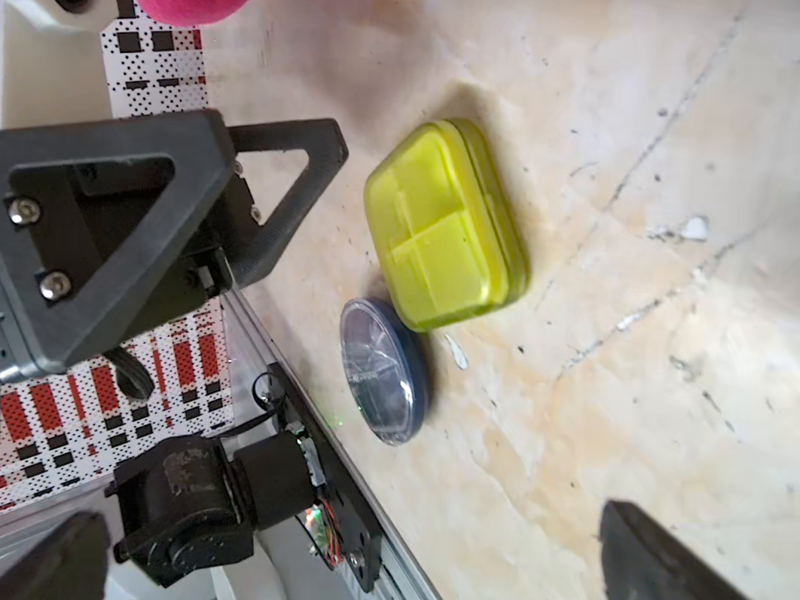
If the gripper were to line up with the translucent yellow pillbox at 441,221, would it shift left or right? The lateral correction needed for the translucent yellow pillbox at 441,221 is to the right.
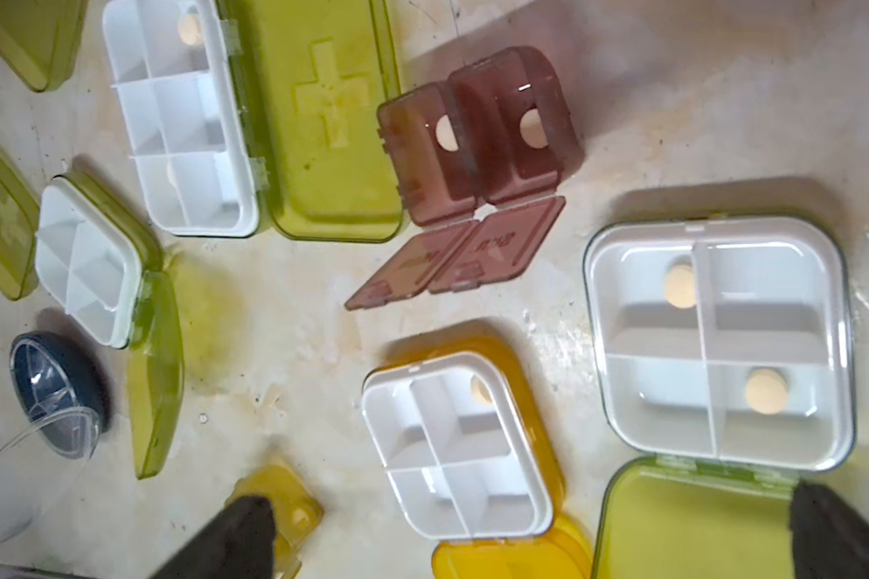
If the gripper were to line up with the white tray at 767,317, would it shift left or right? The lateral correction needed for the white tray at 767,317 is to the right.
